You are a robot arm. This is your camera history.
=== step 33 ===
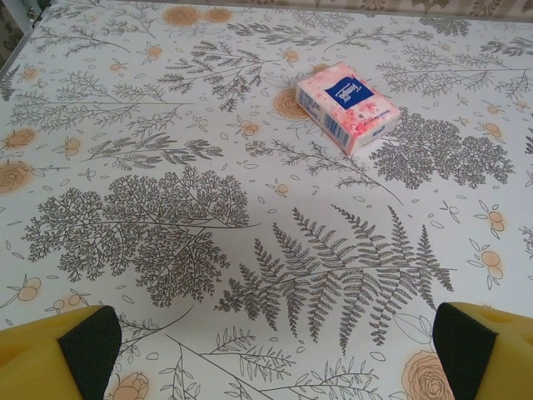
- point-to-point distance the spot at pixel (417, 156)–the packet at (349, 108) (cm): 7.3
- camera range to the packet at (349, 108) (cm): 25.9
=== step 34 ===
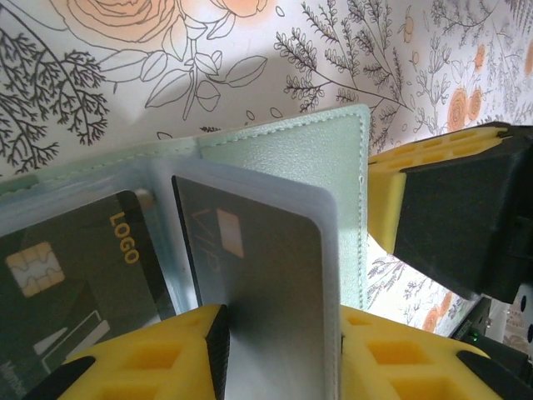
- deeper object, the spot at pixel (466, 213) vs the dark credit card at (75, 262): spot at pixel (466, 213)
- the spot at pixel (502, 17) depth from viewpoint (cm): 28.5
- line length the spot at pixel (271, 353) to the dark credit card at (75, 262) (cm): 5.4
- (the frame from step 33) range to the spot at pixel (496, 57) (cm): 34.6
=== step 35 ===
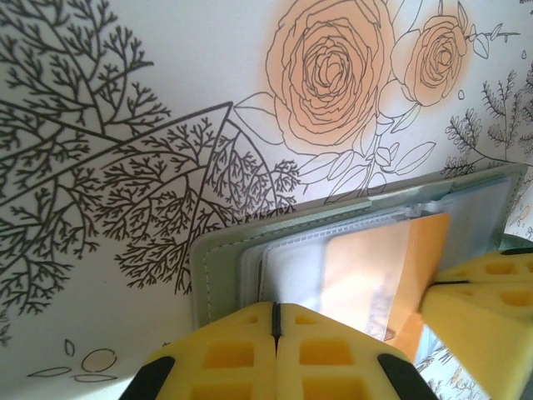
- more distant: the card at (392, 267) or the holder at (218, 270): card
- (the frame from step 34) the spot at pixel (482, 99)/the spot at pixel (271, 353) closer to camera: spot at pixel (271, 353)
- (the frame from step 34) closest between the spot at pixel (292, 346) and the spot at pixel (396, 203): spot at pixel (292, 346)
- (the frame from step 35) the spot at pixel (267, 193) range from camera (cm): 8.4
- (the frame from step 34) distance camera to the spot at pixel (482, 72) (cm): 27.9
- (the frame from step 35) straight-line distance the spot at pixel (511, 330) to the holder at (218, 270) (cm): 9.0
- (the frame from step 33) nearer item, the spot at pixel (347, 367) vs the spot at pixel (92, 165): spot at pixel (347, 367)
